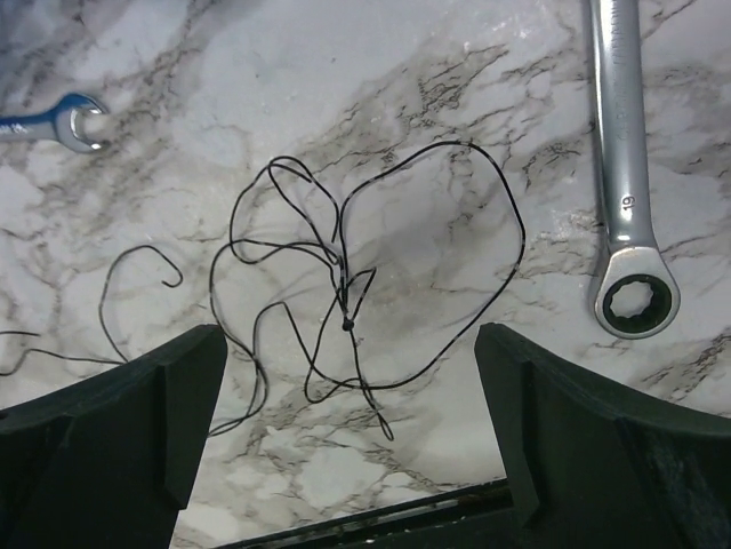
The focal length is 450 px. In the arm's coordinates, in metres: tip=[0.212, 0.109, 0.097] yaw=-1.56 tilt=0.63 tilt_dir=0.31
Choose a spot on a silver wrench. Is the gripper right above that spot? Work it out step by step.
Silver wrench: at (633, 257)
Going straight down, the gripper lands at: (390, 273)
Offset right in the image: about 0.109 m
Offset up in the image: about 0.014 m
Image right, in the arm's axes = (cos(yaw), sin(yaw)) = (cos(-1.56), sin(-1.56)) = (0.011, -1.000)
Image up, in the arm's axes = (-sin(yaw), cos(yaw)) = (1.000, 0.011)
Move = offset right * image right + offset up * image up = 0.109 * (0.011, -1.000) + 0.014 * (1.000, 0.011) = (0.015, -0.109) m
Goal = tip + move = (0.212, 0.109) + (0.015, -0.109) = (0.227, 0.000) m
Length of the move = sqrt(0.015^2 + (-0.109)^2) = 0.110 m
Lined up (within 0.02 m)? 0.110 >= 0.02, so no
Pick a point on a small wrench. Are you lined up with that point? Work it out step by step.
Small wrench: at (59, 125)
Going straight down, the gripper lands at: (390, 273)
Offset right in the image: about -0.171 m
Offset up in the image: about 0.076 m
Image right, in the arm's axes = (cos(yaw), sin(yaw)) = (cos(-1.56), sin(-1.56)) = (0.011, -1.000)
Image up, in the arm's axes = (-sin(yaw), cos(yaw)) = (1.000, 0.011)
Move = offset right * image right + offset up * image up = -0.171 * (0.011, -1.000) + 0.076 * (1.000, 0.011) = (0.074, 0.172) m
Goal = tip + move = (0.212, 0.109) + (0.074, 0.172) = (0.286, 0.281) m
Length of the move = sqrt(0.074^2 + 0.172^2) = 0.187 m
Lined up (within 0.02 m)? 0.187 >= 0.02, so no
